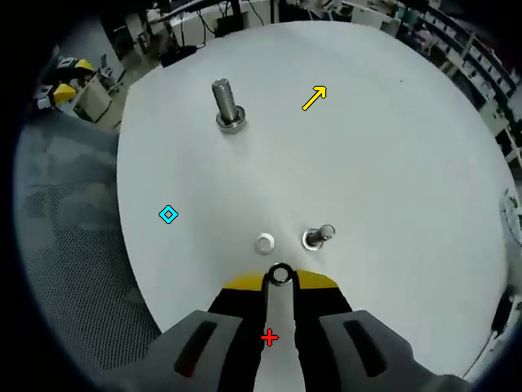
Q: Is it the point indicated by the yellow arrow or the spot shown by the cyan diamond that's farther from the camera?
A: the point indicated by the yellow arrow
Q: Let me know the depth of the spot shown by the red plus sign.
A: 12 cm
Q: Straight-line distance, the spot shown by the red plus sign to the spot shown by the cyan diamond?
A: 17 cm
